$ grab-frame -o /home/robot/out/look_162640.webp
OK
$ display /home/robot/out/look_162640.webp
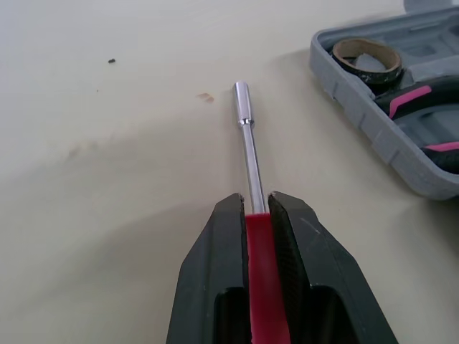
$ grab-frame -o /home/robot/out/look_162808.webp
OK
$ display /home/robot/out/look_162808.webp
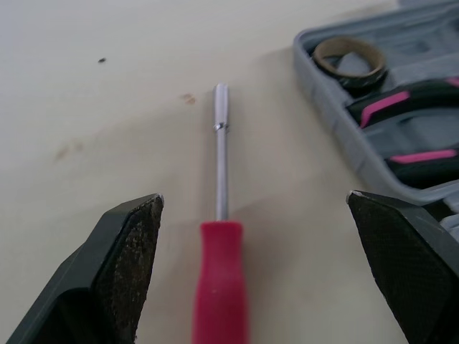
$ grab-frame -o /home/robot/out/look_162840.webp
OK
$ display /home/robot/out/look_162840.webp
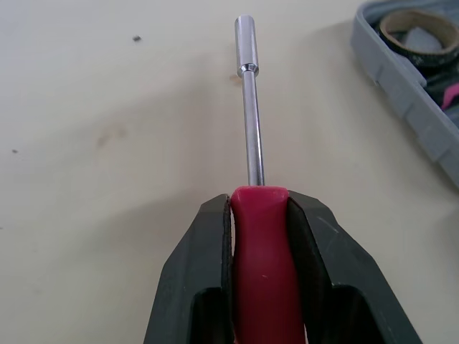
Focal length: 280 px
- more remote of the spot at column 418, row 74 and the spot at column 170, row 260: the spot at column 418, row 74
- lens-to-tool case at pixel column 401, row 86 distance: 125 millimeters
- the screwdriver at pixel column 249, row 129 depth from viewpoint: 113 millimeters
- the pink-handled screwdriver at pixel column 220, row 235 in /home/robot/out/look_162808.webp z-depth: 113 millimeters
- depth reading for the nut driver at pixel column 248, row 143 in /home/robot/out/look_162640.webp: 136 millimeters
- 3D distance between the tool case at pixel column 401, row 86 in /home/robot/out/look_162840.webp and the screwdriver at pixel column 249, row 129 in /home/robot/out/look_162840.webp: 73 millimeters
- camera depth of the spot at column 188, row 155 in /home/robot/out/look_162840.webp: 135 millimeters
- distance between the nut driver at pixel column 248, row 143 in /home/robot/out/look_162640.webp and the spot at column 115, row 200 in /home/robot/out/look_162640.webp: 67 millimeters
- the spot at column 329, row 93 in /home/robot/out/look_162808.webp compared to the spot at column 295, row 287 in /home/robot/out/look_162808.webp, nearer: the spot at column 295, row 287 in /home/robot/out/look_162808.webp
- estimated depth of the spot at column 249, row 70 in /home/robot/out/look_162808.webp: 182 millimeters
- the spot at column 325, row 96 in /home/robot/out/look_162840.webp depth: 148 millimeters
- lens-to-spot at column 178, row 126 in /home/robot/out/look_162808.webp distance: 163 millimeters
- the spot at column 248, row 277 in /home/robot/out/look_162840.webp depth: 76 millimeters
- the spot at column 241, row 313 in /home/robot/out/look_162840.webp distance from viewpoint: 72 millimeters
